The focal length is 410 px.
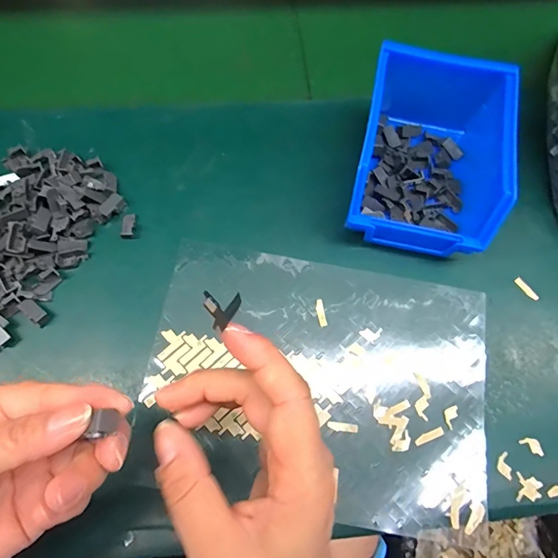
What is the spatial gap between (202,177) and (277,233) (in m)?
0.08

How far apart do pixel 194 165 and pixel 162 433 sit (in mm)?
253

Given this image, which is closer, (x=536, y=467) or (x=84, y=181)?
(x=536, y=467)

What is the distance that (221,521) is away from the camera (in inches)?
6.07

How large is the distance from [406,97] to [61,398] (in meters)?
0.34

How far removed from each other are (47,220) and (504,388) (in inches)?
14.90

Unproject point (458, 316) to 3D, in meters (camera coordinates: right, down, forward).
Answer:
(0.142, 0.029, 0.324)

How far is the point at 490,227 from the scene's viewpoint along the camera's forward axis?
29.3cm

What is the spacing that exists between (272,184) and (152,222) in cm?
10.7

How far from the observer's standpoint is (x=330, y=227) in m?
0.35

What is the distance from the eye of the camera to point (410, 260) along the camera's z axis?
340mm

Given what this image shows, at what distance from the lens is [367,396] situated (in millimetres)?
302

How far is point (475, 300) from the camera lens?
328 mm

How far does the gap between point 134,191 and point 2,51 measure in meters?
0.23

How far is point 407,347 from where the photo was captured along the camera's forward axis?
0.32 meters

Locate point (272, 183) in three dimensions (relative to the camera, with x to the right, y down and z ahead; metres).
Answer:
(-0.005, -0.083, 0.356)

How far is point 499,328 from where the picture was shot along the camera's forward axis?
1.057ft

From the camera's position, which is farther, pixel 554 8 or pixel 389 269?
pixel 554 8

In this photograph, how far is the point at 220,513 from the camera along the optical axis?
0.15 m

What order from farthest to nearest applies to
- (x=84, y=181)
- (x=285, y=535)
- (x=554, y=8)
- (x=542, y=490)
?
(x=554, y=8)
(x=84, y=181)
(x=542, y=490)
(x=285, y=535)

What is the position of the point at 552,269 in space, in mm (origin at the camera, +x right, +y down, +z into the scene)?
(228, -8, 341)

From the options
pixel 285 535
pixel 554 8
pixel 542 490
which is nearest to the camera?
pixel 285 535

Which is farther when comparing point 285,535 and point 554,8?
point 554,8
